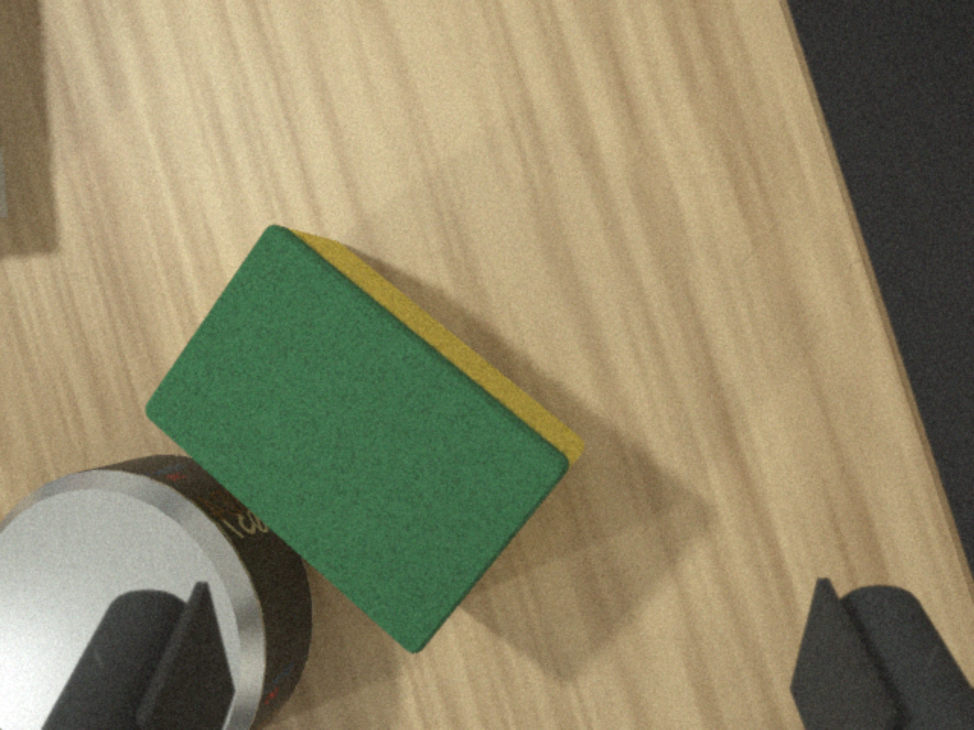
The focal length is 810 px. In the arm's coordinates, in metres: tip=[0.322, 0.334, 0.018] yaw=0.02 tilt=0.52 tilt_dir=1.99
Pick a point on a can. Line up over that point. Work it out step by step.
Can: pixel (146, 546)
Where the gripper would land: (580, 506)
Gap right in the image ≈ -0.100 m
Gap up in the image ≈ -0.007 m
Image right, in the arm's axes = (cos(yaw), sin(yaw)) = (cos(0.02), sin(0.02)) = (1.000, 0.020)
Image up, in the arm's axes = (-sin(yaw), cos(yaw)) = (-0.020, 1.000)
Move = gap right * image right + gap up * image up = -0.100 * (1.000, 0.020) + (-0.007) * (-0.020, 1.000) = (-0.100, -0.009) m
Goal = tip + move = (0.322, 0.334) + (-0.100, -0.009) = (0.222, 0.325) m
Distance to move = sqrt((-0.100)^2 + (-0.009)^2) = 0.100 m
Lined up to begin with (within 0.02 m)? 0.100 >= 0.02, so no
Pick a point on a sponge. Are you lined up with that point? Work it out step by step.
Sponge: pixel (361, 431)
Where the gripper would land: (580, 506)
Gap right in the image ≈ -0.045 m
Gap up in the image ≈ 0.023 m
Image right, in the arm's axes = (cos(yaw), sin(yaw)) = (cos(0.02), sin(0.02)) = (1.000, 0.020)
Image up, in the arm's axes = (-sin(yaw), cos(yaw)) = (-0.020, 1.000)
Move = gap right * image right + gap up * image up = -0.045 * (1.000, 0.020) + 0.023 * (-0.020, 1.000) = (-0.045, 0.022) m
Goal = tip + move = (0.322, 0.334) + (-0.045, 0.022) = (0.277, 0.356) m
Distance to move = sqrt((-0.045)^2 + 0.022^2) = 0.050 m
Lined up (within 0.02 m)? 0.050 >= 0.02, so no
